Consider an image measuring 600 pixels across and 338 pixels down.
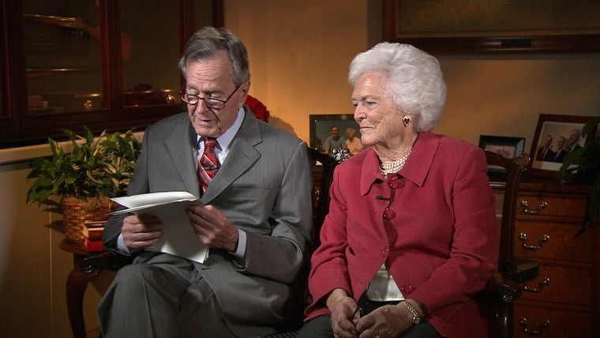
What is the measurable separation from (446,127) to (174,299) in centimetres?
211

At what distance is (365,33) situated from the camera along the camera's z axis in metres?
3.80

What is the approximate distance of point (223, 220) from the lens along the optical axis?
2.12 metres

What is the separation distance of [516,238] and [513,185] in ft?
3.31

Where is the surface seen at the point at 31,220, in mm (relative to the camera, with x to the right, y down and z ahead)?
(-1046, 201, 2758)

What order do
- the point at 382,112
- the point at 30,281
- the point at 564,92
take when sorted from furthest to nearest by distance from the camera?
the point at 564,92 → the point at 30,281 → the point at 382,112

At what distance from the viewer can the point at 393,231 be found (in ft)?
6.93

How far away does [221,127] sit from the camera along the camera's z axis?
2.39m

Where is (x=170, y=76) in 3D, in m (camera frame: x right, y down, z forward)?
(-0.70, -0.50, 3.84)

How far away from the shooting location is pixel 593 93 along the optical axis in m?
3.53

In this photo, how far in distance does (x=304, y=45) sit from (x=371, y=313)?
2264 mm

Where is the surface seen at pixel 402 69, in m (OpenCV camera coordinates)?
(0.31, -0.30, 2.14)

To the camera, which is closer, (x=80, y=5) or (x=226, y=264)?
(x=226, y=264)

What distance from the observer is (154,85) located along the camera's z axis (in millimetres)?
3707

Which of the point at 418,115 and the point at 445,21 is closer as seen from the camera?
the point at 418,115

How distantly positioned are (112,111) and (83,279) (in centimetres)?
121

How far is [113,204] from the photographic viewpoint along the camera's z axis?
8.81 feet

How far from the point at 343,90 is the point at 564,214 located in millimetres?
1326

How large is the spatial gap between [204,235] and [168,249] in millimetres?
176

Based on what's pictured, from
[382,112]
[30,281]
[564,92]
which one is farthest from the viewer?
[564,92]

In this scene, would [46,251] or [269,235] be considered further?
[46,251]

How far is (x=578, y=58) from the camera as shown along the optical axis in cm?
354

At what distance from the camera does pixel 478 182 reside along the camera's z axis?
2.05 meters
